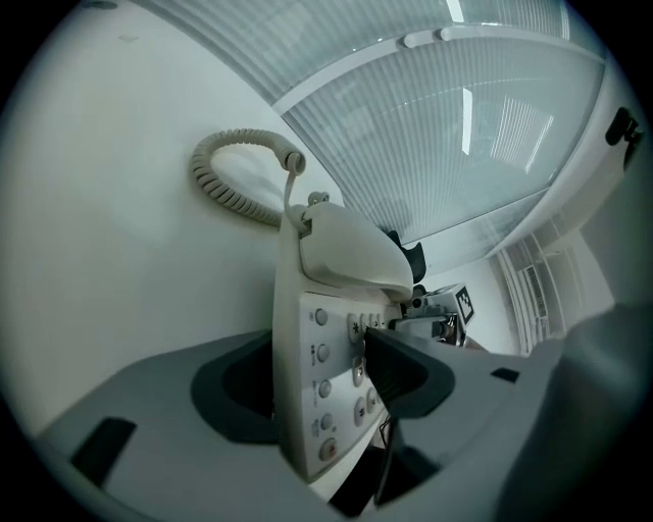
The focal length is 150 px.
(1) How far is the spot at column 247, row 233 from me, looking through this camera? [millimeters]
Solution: I'd say 135 mm.
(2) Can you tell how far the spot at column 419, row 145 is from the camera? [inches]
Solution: That's 15.7 in.
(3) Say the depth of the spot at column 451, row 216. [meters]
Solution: About 0.802 m from the camera.
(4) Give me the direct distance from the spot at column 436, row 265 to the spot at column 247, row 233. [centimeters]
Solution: I get 234.0 cm.
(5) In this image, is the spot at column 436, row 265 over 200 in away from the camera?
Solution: No
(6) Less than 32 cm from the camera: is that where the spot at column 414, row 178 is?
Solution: No
